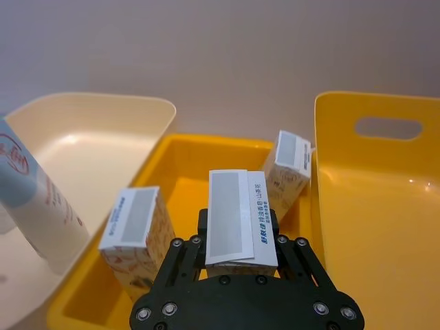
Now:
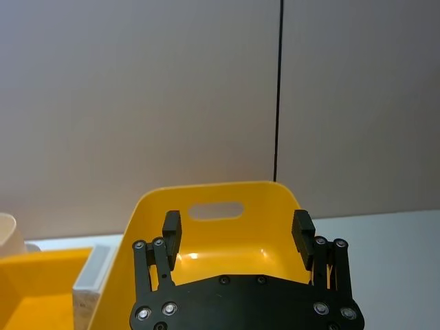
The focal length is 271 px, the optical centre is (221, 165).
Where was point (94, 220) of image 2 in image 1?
[235, 123]
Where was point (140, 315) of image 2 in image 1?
on the gripper
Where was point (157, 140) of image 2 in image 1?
[337, 38]
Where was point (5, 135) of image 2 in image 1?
[178, 15]
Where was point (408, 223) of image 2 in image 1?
out of view
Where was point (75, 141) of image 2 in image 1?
[246, 29]
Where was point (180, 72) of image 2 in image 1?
out of view
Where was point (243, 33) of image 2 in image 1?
out of view
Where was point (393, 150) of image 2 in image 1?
out of view
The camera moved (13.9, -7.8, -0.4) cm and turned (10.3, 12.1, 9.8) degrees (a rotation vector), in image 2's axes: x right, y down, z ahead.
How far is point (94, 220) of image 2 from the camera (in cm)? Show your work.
Match in image 1: (235, 123)
Lens distortion: small
Corrected for the turn = (235, 123) rotated by (-10.3, -12.1, -9.8) degrees = (174, 175)
Disparity in x = 174 − 94 = 80 px
Pixels from centre = 174 − 221 = -47 px
Depth = (focal length × move right − pixels from centre × move ahead) ÷ disparity = (271 × 13.9 − (-47) × (-0.4)) ÷ 80 = (3766.9 − 18.8) ÷ 80 = 3748.1 ÷ 80 = 46.9 cm
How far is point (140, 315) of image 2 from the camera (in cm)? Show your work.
Match in image 1: it moves with the camera, so can't triangulate
Depth ≈ 10.5 cm
